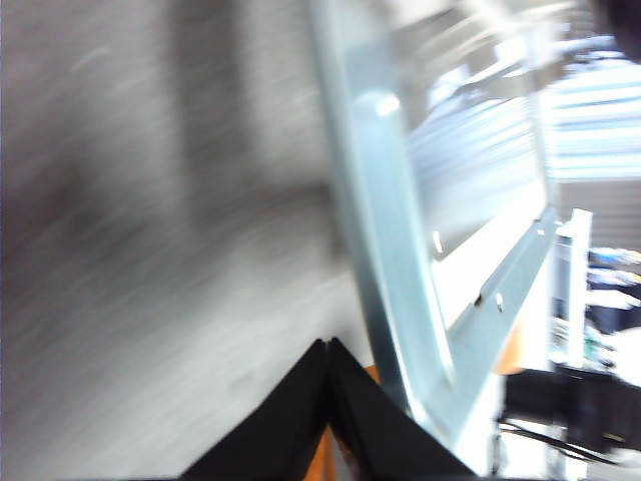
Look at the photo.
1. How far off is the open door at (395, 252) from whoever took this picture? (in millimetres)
Around 160 mm.
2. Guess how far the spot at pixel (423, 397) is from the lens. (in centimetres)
About 15.3 cm from the camera.
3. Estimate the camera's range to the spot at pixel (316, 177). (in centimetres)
I'd say 19.4 cm.
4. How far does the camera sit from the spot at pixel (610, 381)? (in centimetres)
I'd estimate 46.7 cm.
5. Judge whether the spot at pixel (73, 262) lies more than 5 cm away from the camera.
yes
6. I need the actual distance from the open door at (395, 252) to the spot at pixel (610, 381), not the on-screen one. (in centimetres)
About 42.9 cm apart.
